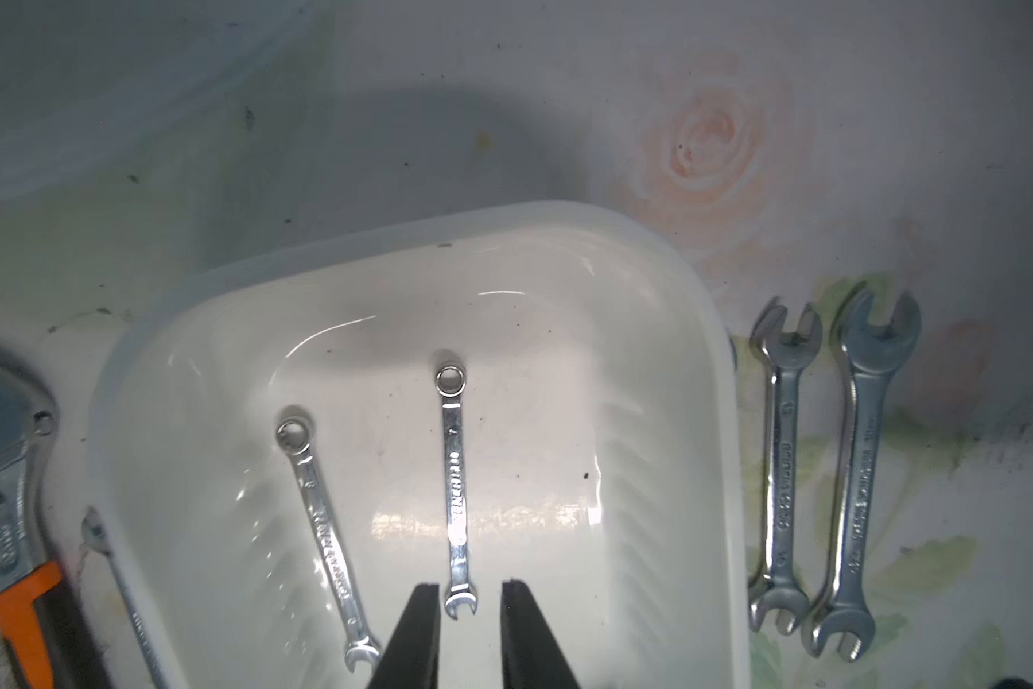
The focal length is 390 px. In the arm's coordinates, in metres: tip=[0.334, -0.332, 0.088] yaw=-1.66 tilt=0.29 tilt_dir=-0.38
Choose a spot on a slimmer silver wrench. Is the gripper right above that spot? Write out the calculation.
Slimmer silver wrench: pixel (292, 434)
Spot straight below the gripper: (455, 461)
Gap right in the picture ~ -0.066 m
Gap up in the picture ~ 0.013 m
Picture right, in the arm's axes = (cos(yaw), sin(yaw)) = (cos(-1.66), sin(-1.66)) = (-0.089, -0.996)
Picture up, in the arm's axes = (-sin(yaw), cos(yaw)) = (0.996, -0.089)
Move = gap right * picture right + gap up * picture up = -0.066 * (-0.089, -0.996) + 0.013 * (0.996, -0.089) = (0.019, 0.065) m
Target = tip + move = (0.334, -0.332) + (0.019, 0.065) = (0.353, -0.267) m
Distance to move = sqrt(0.019**2 + 0.065**2) = 0.068 m
Lined up (within 0.02 m)? 0.068 >= 0.02, so no
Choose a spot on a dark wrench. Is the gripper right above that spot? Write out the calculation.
Dark wrench: pixel (874, 350)
Spot straight below the gripper: (455, 461)
Gap right in the picture ~ 0.182 m
Gap up in the picture ~ 0.042 m
Picture right, in the arm's axes = (cos(yaw), sin(yaw)) = (cos(-1.66), sin(-1.66)) = (-0.089, -0.996)
Picture up, in the arm's axes = (-sin(yaw), cos(yaw)) = (0.996, -0.089)
Move = gap right * picture right + gap up * picture up = 0.182 * (-0.089, -0.996) + 0.042 * (0.996, -0.089) = (0.026, -0.185) m
Target = tip + move = (0.334, -0.332) + (0.026, -0.185) = (0.360, -0.517) m
Distance to move = sqrt(0.026**2 + (-0.185)**2) = 0.187 m
Lined up (within 0.02 m)? 0.187 >= 0.02, so no
